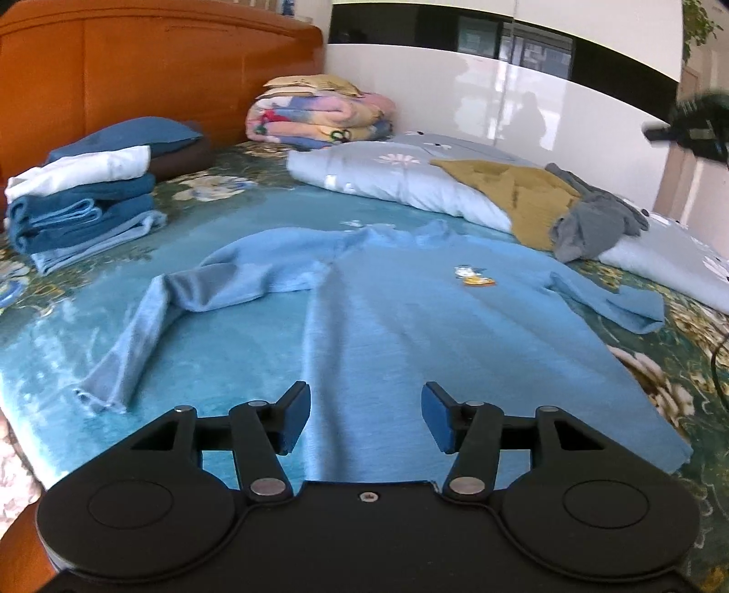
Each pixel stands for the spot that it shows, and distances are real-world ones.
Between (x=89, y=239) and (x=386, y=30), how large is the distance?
1.891 m

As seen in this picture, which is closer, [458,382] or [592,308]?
[458,382]

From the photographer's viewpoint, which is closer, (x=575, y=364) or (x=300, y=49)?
(x=575, y=364)

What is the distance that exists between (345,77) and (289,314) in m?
1.917

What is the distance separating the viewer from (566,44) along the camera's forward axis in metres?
1.162

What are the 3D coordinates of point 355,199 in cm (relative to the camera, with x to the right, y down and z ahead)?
(-3.0, -20.9, 65.1)

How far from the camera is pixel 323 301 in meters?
0.319

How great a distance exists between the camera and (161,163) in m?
0.646

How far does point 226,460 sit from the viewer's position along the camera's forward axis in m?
0.181

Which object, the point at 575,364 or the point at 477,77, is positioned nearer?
the point at 575,364

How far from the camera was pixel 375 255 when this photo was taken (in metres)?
0.431

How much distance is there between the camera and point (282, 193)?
0.655m

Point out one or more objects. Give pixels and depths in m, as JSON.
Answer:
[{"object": "wooden headboard", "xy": [151, 78], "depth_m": 0.654}, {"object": "teal bed cover", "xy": [219, 347], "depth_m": 0.267}]

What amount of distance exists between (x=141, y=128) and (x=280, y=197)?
16.84 inches

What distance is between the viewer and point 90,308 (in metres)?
0.276

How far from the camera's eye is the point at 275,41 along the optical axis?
3.549 feet

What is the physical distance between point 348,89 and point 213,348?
1339 mm

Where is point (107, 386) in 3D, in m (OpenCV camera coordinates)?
(-0.202, 0.062, 0.199)
